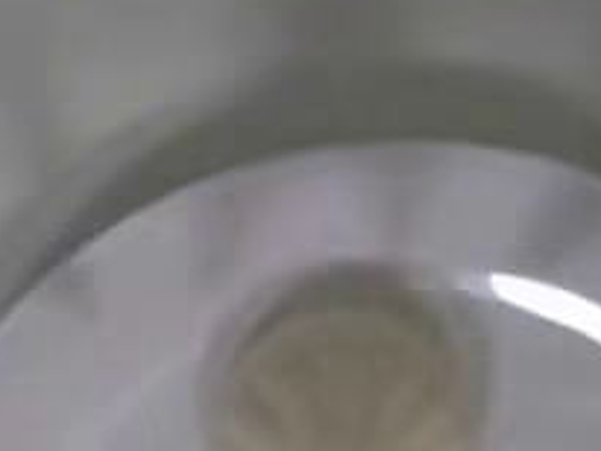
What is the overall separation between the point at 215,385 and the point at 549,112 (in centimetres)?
13.1

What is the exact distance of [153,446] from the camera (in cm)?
28.7

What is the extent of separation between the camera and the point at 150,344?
0.924 feet

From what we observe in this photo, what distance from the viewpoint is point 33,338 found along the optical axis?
0.27m

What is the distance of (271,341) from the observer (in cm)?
28.7

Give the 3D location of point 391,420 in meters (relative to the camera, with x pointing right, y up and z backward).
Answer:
(0.027, -0.060, -0.294)

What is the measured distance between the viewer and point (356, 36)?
294 millimetres

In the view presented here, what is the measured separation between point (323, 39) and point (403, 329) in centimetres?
9.1

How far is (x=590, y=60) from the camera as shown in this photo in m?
0.30

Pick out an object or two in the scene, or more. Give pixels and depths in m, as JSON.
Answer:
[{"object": "plated bun", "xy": [350, 411], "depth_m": 0.293}]

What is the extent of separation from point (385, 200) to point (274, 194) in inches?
1.28

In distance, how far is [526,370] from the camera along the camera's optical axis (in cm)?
29.6

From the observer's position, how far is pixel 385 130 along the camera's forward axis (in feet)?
0.97

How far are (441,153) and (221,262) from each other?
7.0 cm

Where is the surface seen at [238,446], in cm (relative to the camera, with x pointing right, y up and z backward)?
(-1.9, -6.8, -29.0)
